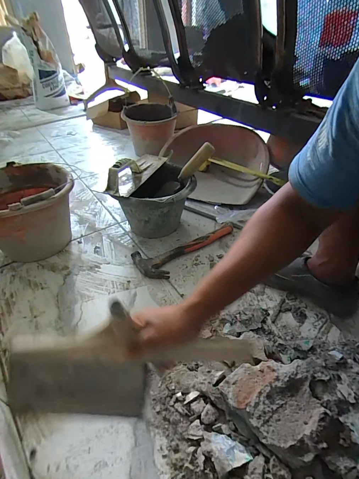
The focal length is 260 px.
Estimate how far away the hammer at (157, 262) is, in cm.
75.3
